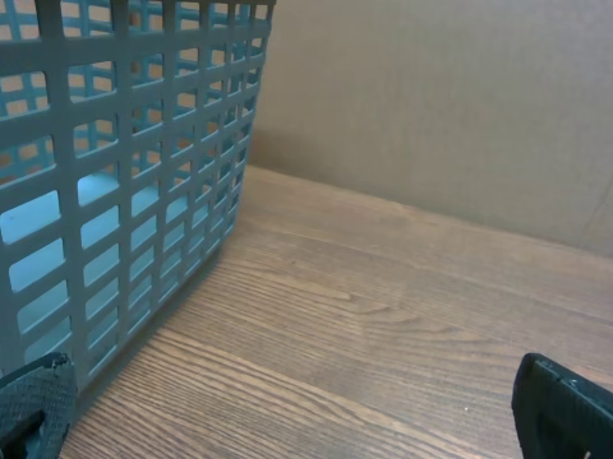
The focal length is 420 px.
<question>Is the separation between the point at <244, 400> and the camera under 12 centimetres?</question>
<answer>nope</answer>
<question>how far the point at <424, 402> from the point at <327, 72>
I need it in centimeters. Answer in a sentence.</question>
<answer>The real-world distance between the point at <424, 402> and the point at <327, 72> is approximately 46.0 centimetres.</answer>
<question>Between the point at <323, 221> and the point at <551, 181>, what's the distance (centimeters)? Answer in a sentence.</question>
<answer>Measured in 3D, the distance from the point at <323, 221> to the point at <551, 181> is 30.4 centimetres.</answer>
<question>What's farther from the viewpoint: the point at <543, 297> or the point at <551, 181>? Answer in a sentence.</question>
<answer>Between the point at <543, 297> and the point at <551, 181>, the more distant from the lens is the point at <551, 181>.</answer>
